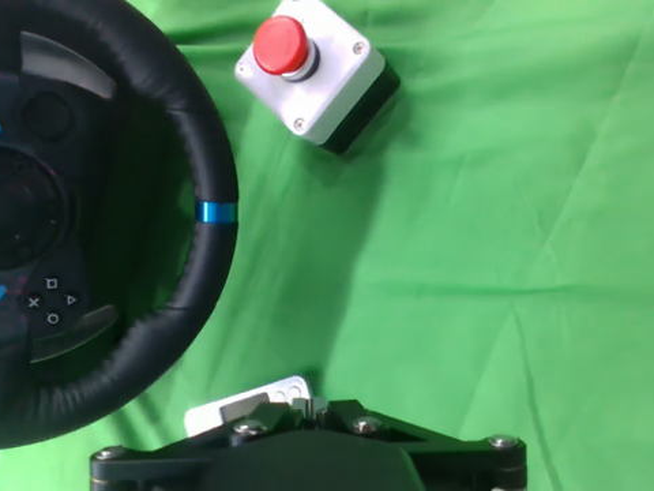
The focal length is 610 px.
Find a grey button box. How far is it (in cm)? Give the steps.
Location: (318, 71)
Endpoints: (281, 120), (356, 30)
Apparent size = √((356 - 281)² + (120 - 30)²) = 117 px
Actual size ≈ 7.1 cm
Depth = focal length · actual size / apparent size = 610 · 7.1 / 117 = 37.0 cm
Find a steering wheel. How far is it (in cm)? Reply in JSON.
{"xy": [2, 205], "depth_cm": 34.8}
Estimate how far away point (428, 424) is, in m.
0.406
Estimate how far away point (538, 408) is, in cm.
38.1
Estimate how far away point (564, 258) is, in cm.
38.1
